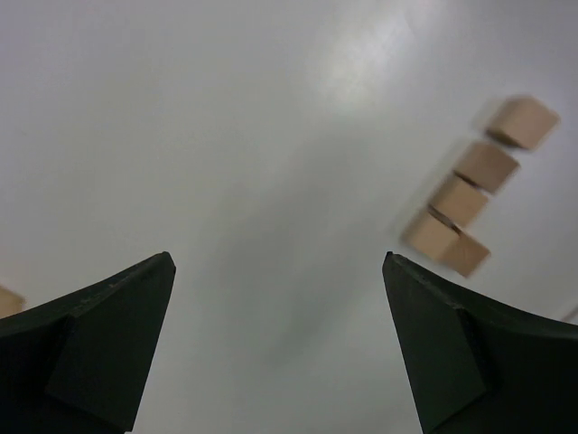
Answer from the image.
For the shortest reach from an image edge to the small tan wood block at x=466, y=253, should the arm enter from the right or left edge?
right
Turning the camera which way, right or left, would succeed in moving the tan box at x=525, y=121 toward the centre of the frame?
right
